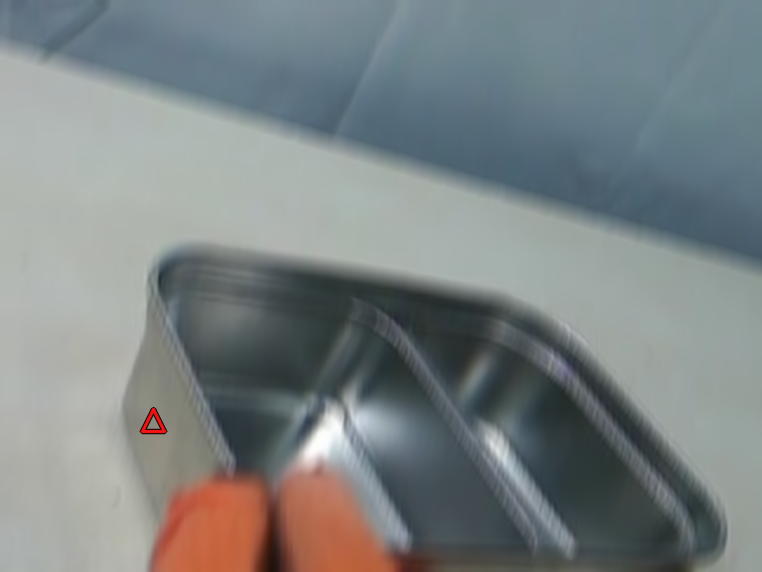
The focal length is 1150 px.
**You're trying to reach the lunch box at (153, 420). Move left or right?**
Left.

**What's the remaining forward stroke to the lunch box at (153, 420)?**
26.6 cm.

